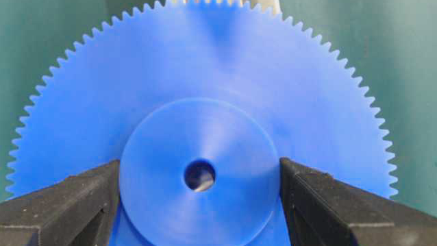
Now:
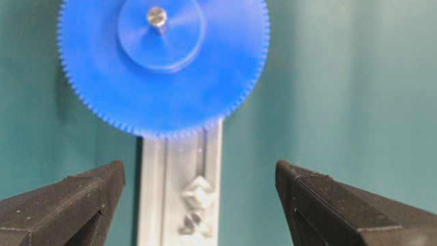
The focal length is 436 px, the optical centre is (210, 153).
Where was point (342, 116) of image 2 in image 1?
out of view
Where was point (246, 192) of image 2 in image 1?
out of view
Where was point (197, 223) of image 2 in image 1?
out of view
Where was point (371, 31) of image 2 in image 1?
out of view
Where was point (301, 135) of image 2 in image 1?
out of view
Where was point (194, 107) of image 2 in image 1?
out of view
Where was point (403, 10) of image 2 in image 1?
out of view
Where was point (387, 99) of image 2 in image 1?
out of view
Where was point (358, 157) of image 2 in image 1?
out of view
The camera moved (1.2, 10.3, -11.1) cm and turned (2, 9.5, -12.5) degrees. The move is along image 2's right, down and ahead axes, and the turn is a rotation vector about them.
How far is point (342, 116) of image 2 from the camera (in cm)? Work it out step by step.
In image 1: out of view, so can't triangulate
Estimated depth ≈ 37.2 cm
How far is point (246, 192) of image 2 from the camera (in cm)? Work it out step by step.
In image 1: out of view, so can't triangulate
Estimated depth ≈ 36.9 cm
